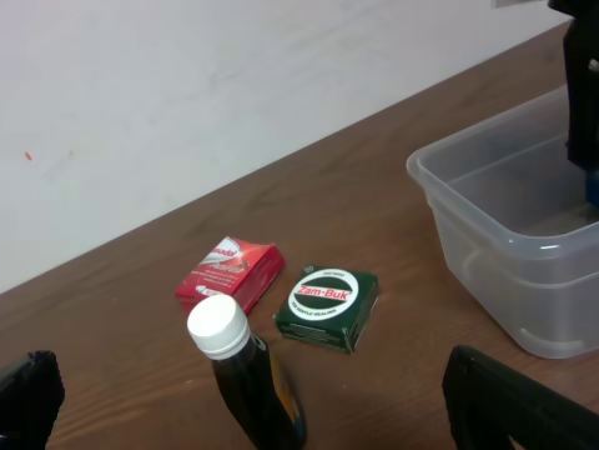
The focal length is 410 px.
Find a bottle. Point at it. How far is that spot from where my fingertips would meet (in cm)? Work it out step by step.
Where the fingertips would meet: at (238, 369), depth ≈ 9.5 cm
Bottle: at (260, 399), depth ≈ 22.3 cm
Ahead = object depth − fingertip depth = 22.3 − 9.5 = 12.8 cm
Right of the fingertips ≈ 1.1 cm
Down from the fingertips ≈ 6.2 cm
Straight-line distance = √(ahead² + right² + down²) = √(12.8² + 1.1² + 6.2²) = 14.3 cm
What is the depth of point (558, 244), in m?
0.193
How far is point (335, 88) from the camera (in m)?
0.604
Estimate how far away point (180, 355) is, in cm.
37.1
